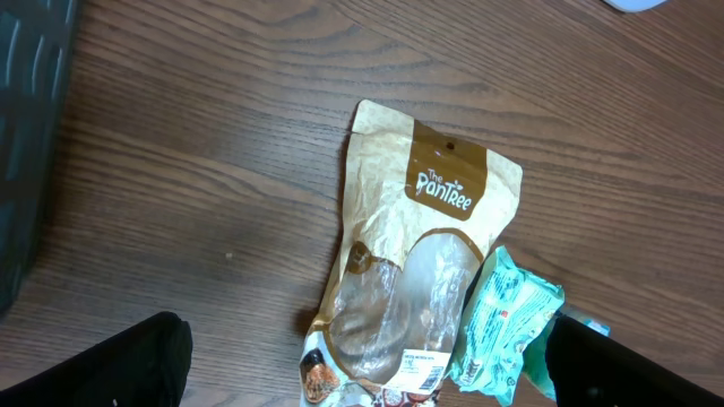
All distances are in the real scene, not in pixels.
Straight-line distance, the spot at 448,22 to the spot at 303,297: 0.238 metres.
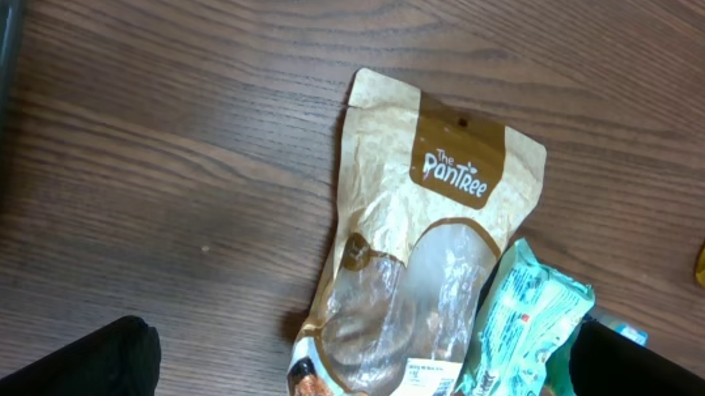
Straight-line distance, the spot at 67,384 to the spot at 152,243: 0.191 metres.
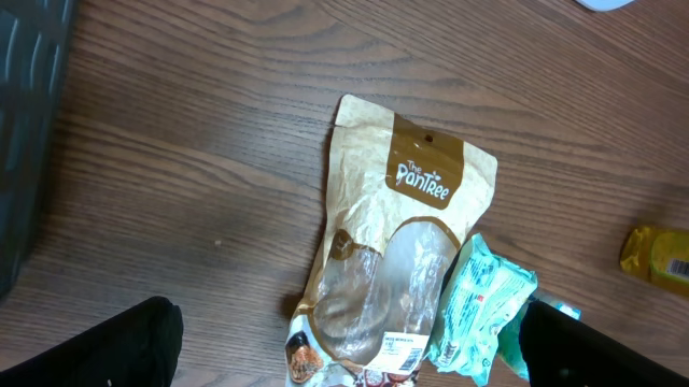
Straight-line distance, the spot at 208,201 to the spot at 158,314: 0.172 metres.
